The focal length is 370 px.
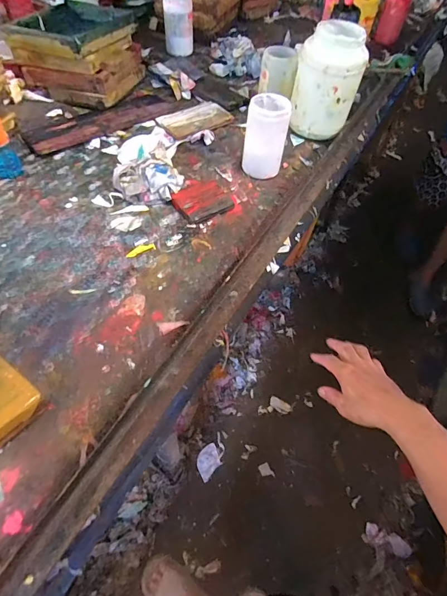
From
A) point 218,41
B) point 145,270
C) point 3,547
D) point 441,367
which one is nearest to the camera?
point 3,547

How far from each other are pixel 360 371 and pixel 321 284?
1516 mm

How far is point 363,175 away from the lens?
2.461 m

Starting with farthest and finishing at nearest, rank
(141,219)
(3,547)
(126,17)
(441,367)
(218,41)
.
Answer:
(441,367) > (218,41) > (126,17) > (141,219) > (3,547)

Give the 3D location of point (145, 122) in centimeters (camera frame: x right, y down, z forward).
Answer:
(-21.9, -49.5, 103.7)

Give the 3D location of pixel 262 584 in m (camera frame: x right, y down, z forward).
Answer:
(0.131, 0.968, 1.245)

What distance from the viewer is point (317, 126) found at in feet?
3.319

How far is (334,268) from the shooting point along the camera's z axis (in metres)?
2.175

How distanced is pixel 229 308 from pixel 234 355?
1.013m

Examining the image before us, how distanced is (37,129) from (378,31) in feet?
4.689

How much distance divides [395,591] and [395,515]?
23.0 cm

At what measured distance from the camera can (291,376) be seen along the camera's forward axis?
5.521ft

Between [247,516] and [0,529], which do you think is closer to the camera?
[0,529]

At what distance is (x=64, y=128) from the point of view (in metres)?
1.006

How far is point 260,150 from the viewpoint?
87.8 centimetres

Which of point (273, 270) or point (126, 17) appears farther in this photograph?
point (126, 17)

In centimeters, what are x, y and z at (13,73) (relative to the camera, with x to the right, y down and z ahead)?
(-63.1, -67.3, 110.4)

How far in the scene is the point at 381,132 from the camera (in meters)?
2.529

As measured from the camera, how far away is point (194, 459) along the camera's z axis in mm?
1406

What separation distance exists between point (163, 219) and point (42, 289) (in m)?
0.289

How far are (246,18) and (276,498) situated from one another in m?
1.950

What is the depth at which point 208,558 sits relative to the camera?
125.6 cm

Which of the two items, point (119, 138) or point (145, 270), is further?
point (119, 138)
